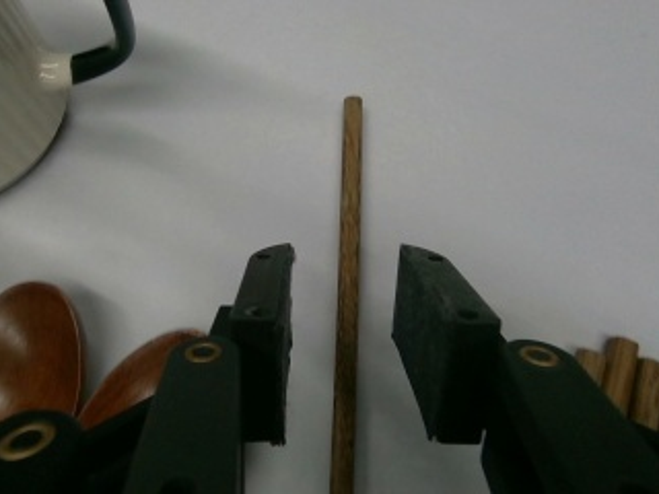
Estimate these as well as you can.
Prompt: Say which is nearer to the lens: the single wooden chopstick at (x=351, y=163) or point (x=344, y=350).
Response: point (x=344, y=350)

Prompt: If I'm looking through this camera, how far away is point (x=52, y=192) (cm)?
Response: about 15.3 cm

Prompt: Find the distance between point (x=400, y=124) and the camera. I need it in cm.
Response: about 17.0 cm

